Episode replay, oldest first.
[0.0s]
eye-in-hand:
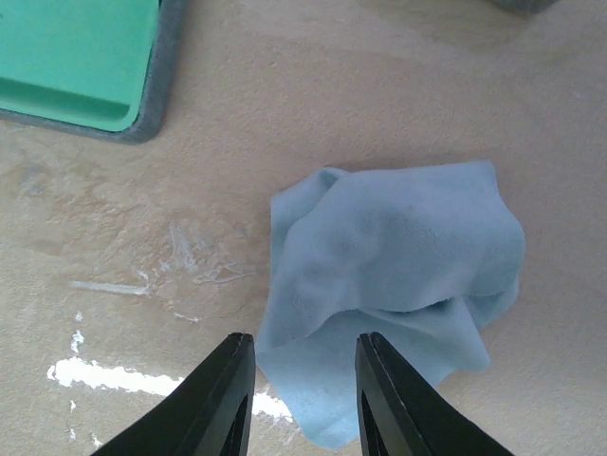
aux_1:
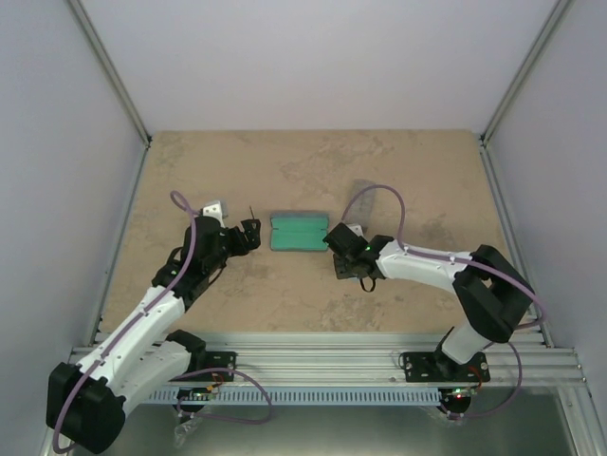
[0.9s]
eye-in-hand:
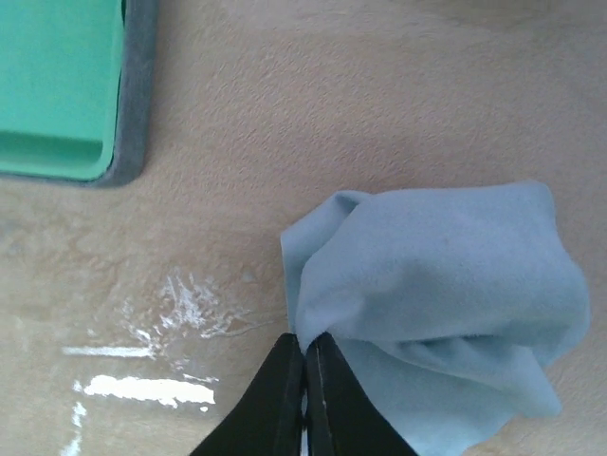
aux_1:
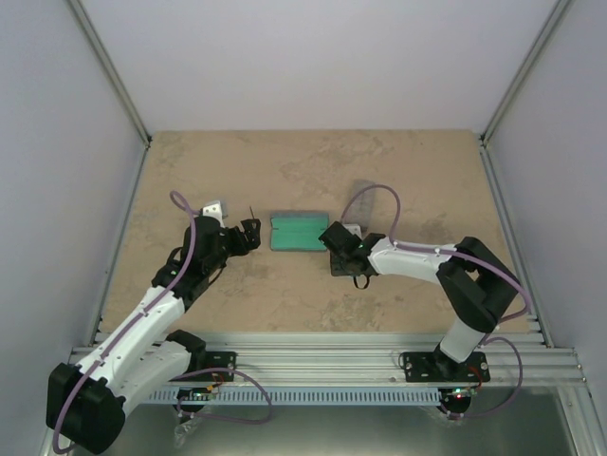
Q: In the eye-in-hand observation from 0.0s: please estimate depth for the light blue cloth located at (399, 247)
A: 0.103 m.
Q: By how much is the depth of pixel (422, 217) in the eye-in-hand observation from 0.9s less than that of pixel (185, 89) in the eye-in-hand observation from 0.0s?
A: 0.032 m.
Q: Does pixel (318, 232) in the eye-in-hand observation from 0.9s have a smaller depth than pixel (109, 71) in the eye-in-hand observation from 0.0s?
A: Yes.
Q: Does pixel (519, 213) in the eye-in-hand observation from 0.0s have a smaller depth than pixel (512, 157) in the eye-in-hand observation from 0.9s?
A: No.
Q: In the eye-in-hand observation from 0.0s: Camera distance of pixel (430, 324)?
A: 0.114 m.
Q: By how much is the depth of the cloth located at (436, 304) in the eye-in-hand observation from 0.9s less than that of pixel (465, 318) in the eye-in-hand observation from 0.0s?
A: 0.026 m.
